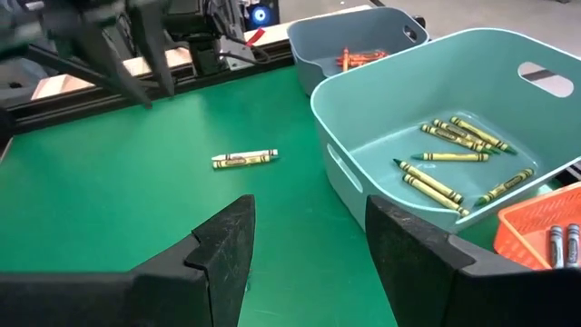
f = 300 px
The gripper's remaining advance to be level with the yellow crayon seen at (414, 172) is 23.7 centimetres.
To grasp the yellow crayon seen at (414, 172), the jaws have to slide right.
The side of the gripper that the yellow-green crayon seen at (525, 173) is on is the right.
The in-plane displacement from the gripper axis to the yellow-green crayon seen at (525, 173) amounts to 26.9 centimetres right and 8.1 centimetres down.
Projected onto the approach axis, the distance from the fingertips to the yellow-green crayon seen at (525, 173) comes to 22.3 centimetres.
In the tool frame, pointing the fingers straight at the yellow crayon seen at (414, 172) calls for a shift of 14.2 centimetres right and 8.4 centimetres down.
